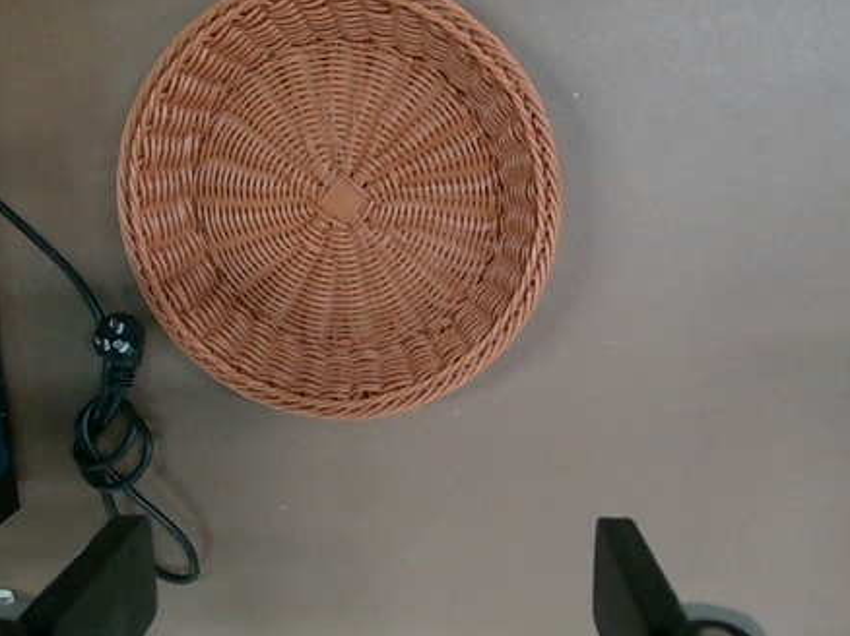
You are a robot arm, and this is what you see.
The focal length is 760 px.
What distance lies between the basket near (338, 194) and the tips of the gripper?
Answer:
around 388 millimeters
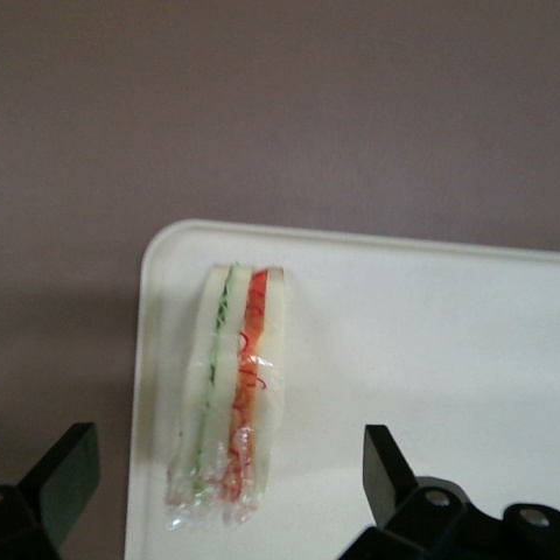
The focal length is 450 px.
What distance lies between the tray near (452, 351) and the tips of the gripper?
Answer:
around 203 millimeters
